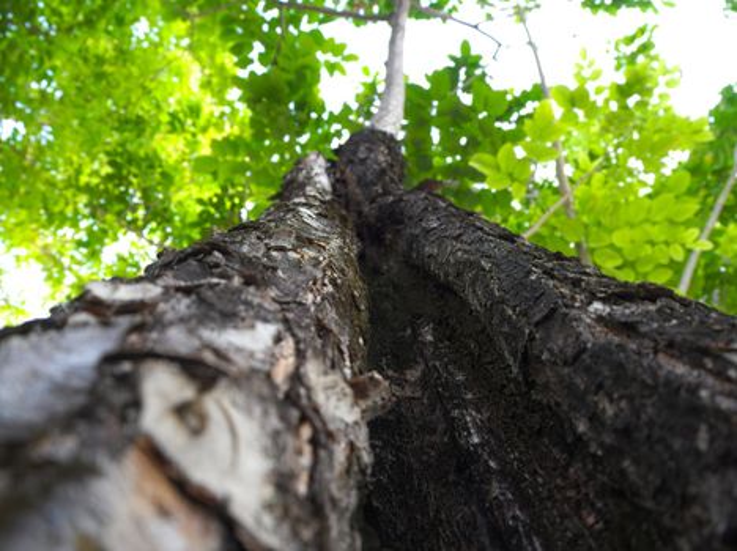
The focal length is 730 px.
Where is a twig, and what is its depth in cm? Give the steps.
Pixel: (559, 203)
Endpoints: (525, 238), (602, 158)
Apparent span = √((602 - 525)² + (238 - 158)²) = 111 px
Actual span ≈ 41.3 cm
Distance = focal length · actual span / apparent span = 730 · 41.3 / 111 = 271.6 cm
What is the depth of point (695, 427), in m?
1.210
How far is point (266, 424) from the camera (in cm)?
118.8
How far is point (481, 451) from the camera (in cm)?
155.9
